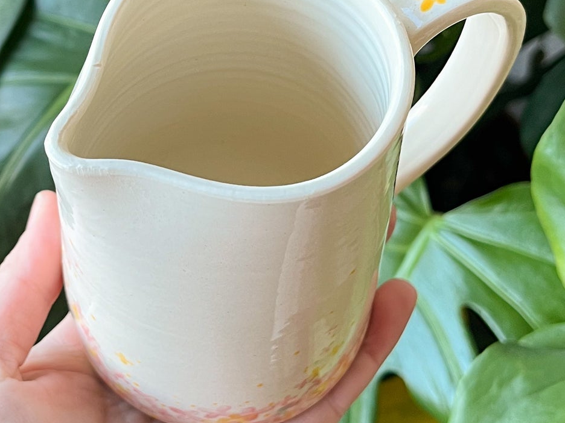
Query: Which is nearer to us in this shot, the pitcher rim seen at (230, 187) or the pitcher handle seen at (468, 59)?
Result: the pitcher rim
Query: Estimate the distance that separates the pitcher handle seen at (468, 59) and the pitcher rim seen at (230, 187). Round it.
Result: about 12 cm
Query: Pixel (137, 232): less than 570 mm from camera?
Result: yes
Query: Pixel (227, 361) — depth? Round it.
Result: about 32 cm
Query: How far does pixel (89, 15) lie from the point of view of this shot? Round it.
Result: about 50 cm
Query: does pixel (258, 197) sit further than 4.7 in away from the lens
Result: yes
